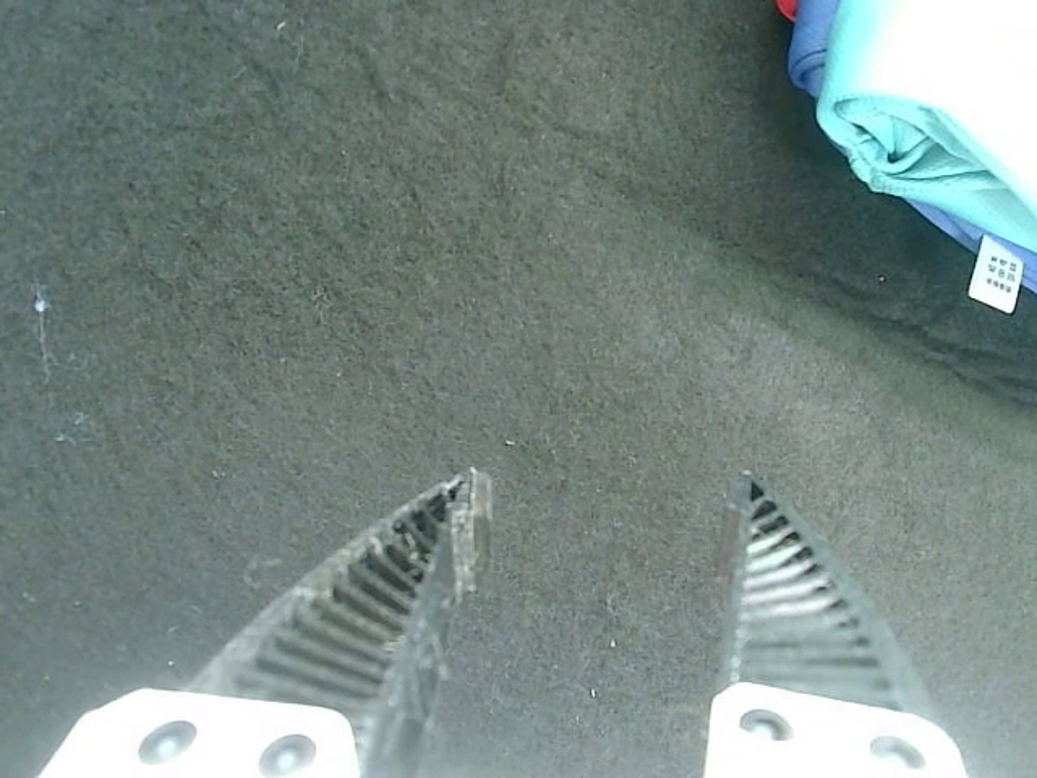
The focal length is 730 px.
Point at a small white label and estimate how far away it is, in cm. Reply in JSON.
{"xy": [1000, 273], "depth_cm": 20.8}
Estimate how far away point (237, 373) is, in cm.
19.9
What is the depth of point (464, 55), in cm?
21.3
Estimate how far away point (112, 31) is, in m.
0.20
